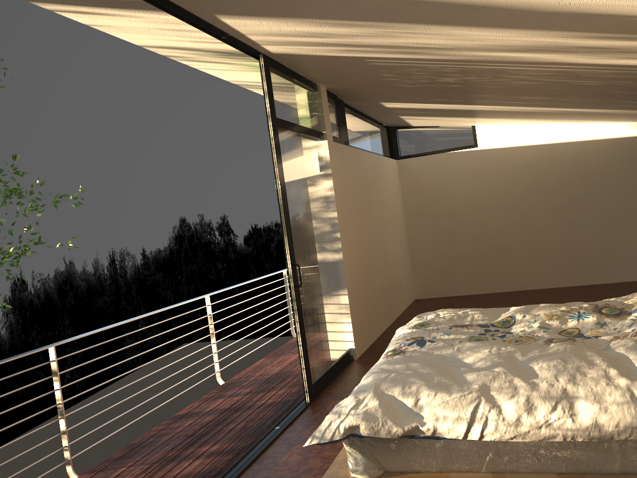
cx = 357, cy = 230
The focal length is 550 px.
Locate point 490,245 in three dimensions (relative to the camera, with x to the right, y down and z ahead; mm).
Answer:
(1806, 200, 7437)

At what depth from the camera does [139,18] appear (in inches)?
123

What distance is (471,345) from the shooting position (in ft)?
8.51

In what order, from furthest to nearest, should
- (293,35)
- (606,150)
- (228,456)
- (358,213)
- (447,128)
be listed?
(447,128) → (606,150) → (358,213) → (293,35) → (228,456)

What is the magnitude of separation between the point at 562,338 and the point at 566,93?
129 inches

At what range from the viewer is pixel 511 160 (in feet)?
23.9

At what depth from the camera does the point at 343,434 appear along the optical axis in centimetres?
208

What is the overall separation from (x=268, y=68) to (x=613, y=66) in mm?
2484

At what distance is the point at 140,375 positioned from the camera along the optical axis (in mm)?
34234

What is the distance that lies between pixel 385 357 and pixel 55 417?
32192 mm

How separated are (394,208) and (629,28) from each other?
431cm

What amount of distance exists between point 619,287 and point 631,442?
17.3 ft

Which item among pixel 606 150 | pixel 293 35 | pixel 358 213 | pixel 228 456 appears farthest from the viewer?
pixel 606 150

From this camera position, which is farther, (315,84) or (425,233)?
(425,233)

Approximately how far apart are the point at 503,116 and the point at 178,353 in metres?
35.9

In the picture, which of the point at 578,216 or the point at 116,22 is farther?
the point at 578,216

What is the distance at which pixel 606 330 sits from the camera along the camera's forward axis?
2608 millimetres

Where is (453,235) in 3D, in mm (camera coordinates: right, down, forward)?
(1324, 66, 7569)

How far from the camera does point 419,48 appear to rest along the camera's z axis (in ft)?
11.9

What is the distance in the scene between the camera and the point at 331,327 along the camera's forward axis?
450 centimetres

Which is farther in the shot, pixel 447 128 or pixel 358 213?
pixel 447 128

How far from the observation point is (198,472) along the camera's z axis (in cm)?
299

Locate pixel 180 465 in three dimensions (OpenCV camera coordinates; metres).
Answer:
(-1.00, 1.33, 3.10)
